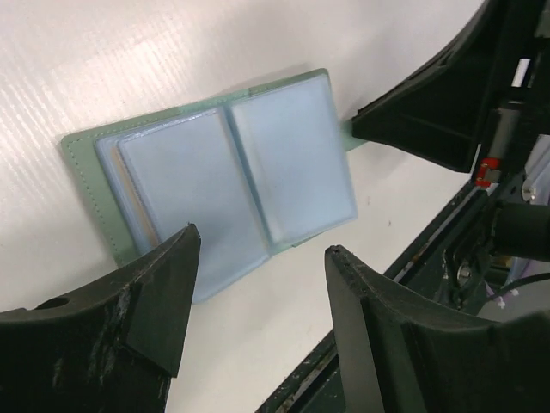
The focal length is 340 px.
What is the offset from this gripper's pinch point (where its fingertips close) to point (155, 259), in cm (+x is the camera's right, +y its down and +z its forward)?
(-3.5, -0.2, -3.4)

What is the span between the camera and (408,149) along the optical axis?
21.7 centimetres

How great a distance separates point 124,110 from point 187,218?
0.202ft

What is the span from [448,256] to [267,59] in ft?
0.92

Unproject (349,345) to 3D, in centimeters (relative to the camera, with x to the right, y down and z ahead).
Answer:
(2.3, 4.3, 10.8)

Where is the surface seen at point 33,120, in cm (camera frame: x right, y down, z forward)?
(-10.6, -3.9, 14.5)

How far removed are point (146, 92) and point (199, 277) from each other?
0.10 m

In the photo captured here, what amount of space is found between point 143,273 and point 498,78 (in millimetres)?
174

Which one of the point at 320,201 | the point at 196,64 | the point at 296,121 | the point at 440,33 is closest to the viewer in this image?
the point at 196,64

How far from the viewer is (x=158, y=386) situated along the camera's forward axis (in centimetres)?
10.0

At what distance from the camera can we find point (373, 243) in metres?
0.28

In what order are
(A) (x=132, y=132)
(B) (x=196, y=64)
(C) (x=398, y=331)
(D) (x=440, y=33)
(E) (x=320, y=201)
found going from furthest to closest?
(D) (x=440, y=33) → (E) (x=320, y=201) → (B) (x=196, y=64) → (A) (x=132, y=132) → (C) (x=398, y=331)

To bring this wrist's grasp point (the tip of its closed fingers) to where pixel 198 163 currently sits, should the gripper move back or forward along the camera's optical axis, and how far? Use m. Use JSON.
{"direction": "forward", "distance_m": 0.029}

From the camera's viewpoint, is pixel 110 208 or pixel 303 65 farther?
pixel 303 65

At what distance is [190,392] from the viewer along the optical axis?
19.9cm

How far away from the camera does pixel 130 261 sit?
169 mm

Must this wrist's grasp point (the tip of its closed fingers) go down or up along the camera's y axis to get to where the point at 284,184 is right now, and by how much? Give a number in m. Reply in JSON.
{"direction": "up", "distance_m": 0.035}

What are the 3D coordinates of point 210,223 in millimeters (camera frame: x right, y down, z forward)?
(-37, 7, 186)

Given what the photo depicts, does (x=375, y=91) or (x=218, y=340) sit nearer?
(x=218, y=340)

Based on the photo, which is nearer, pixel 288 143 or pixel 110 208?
pixel 110 208

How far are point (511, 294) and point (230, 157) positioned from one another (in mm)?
464

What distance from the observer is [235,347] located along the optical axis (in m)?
0.21

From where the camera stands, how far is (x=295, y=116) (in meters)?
0.20

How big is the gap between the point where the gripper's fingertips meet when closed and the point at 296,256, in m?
0.09

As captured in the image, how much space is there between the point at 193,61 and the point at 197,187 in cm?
6.9

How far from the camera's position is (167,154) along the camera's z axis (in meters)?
0.17

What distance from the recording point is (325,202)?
0.744ft
